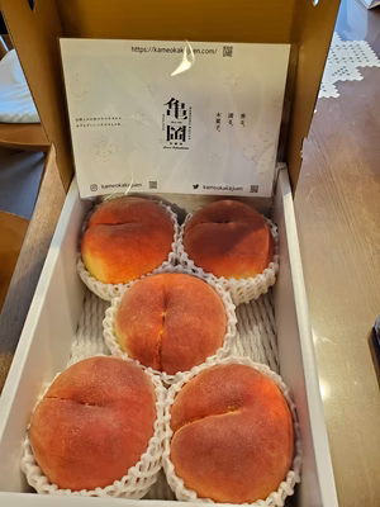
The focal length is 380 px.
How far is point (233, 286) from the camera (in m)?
0.372
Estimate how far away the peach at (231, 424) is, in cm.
28.7
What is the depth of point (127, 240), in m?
0.346
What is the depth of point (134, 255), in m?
0.373
